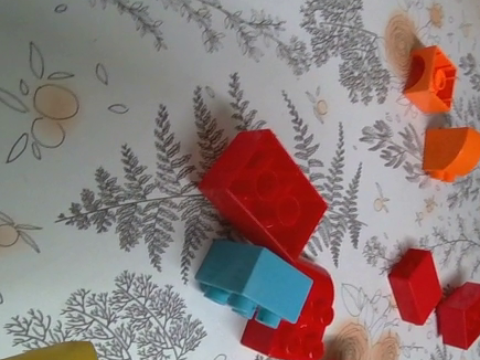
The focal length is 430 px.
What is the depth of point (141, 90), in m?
0.15
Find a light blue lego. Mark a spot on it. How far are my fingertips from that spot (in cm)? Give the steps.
Where the fingertips would meet: at (312, 358), depth: about 9.4 cm
Light blue lego: at (242, 276), depth: about 15.6 cm
Ahead = object depth - fingertip depth = 15.6 - 9.4 = 6.2 cm
Right of the fingertips: about -2.4 cm
Down from the fingertips: about -0.7 cm
Total distance = sqrt(ahead^2 + right^2 + down^2) = sqrt(6.2^2 + (-2.4)^2 + (-0.7)^2) = 6.7 cm
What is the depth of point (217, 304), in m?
0.18
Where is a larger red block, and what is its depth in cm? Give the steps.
Pixel: (254, 183)
Opposite edges: (224, 152), (311, 234)
Size in the image = sqrt((311 - 224)^2 + (234 - 152)^2) = 120 px
Physical size: about 5.0 cm
Depth = focal length * physical size / size in the image = 430 * 5.0 / 120 = 17.9 cm
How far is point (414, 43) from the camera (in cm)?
28.6
